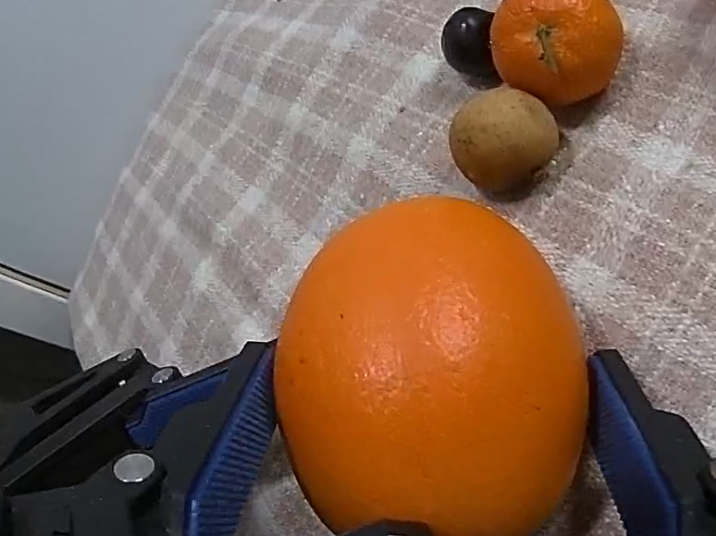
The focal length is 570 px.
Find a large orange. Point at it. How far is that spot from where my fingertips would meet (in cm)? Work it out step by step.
Where the fingertips would meet: at (430, 368), depth ~ 12.9 cm
Large orange: at (428, 380), depth ~ 9.1 cm
Forward = object depth - fingertip depth = 9.1 - 12.9 = -3.8 cm
Right of the fingertips ~ -0.1 cm
Down from the fingertips ~ -0.9 cm
Straight-line distance = sqrt(forward**2 + right**2 + down**2) = sqrt((-3.8)**2 + (-0.1)**2 + (-0.9)**2) = 3.9 cm
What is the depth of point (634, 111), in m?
0.150
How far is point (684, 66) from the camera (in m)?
0.146
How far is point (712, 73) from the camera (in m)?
0.139
